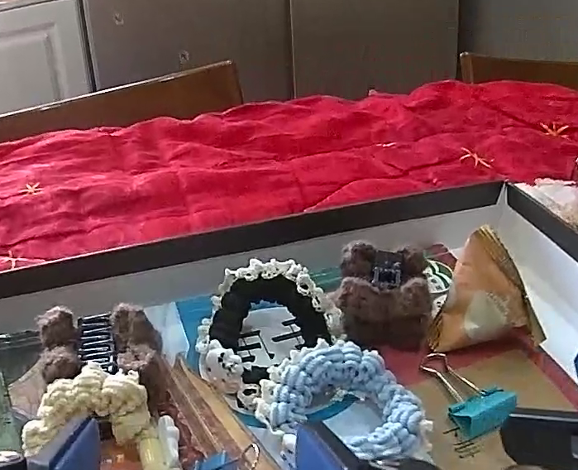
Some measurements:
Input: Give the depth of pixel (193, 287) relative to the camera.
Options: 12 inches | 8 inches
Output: 12 inches
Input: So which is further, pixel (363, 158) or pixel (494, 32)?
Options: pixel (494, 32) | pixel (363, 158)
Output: pixel (494, 32)
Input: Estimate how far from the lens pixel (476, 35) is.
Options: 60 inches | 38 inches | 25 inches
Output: 60 inches
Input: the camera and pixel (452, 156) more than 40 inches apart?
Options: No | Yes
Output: No
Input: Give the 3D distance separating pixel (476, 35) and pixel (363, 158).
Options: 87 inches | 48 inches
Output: 48 inches
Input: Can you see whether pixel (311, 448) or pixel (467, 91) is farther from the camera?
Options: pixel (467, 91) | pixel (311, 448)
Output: pixel (467, 91)
